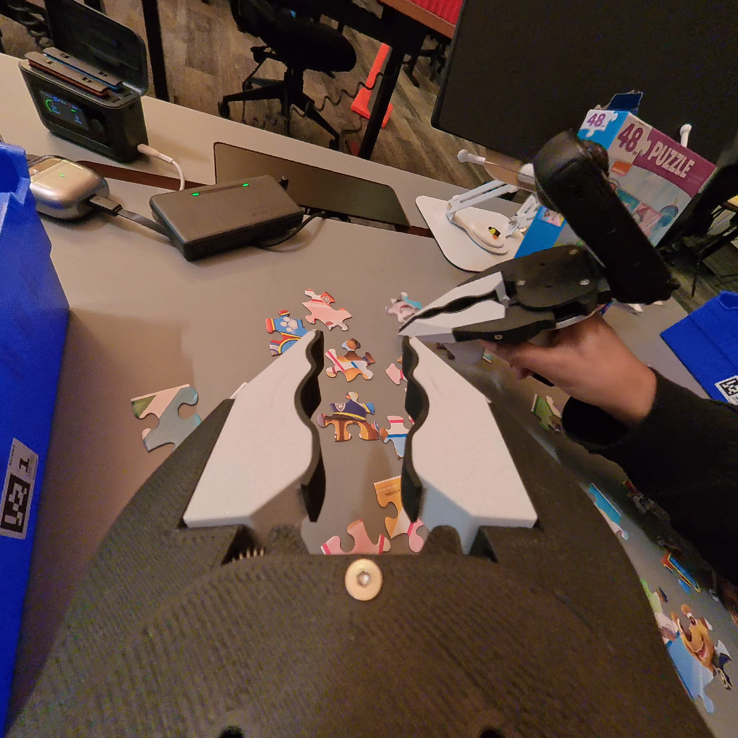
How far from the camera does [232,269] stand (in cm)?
29.0

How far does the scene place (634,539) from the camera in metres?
0.296

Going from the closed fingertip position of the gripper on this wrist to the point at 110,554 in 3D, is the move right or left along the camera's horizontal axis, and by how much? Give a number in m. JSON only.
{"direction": "left", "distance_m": 0.047}

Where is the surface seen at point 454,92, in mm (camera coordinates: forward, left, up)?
(261, -72, 233)

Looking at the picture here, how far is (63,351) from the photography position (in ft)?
0.666

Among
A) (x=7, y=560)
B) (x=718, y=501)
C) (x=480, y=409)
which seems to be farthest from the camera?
(x=718, y=501)

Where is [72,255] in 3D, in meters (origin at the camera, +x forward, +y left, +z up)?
(0.239, 0.229, 0.088)

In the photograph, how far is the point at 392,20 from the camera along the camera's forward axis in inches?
47.40

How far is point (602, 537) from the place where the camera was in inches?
2.37

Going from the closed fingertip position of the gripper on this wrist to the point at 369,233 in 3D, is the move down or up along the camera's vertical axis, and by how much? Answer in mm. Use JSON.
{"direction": "up", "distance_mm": 161}

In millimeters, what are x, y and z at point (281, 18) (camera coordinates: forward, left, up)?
(1397, 393, 1581)

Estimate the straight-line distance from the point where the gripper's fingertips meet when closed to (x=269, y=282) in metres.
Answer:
0.187

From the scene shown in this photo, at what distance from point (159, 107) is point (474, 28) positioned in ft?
1.200

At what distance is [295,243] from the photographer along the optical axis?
34.1 cm

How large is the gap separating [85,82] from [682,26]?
21.51 inches

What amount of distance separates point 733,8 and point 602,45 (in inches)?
6.14

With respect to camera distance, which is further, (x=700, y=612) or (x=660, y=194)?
(x=660, y=194)

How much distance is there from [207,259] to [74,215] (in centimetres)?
9.6

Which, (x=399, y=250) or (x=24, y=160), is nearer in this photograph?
(x=24, y=160)

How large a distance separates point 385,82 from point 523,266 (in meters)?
1.904

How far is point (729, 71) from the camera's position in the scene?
341 mm

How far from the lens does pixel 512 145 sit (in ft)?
0.998

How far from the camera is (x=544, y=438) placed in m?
0.324

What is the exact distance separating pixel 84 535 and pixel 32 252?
0.485 feet

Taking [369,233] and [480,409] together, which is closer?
[480,409]

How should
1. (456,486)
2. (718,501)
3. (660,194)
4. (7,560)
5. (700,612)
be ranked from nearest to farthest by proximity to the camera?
(456,486), (7,560), (718,501), (700,612), (660,194)

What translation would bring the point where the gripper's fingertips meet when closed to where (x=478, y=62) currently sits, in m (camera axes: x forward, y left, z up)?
(0.102, -0.090, 0.237)
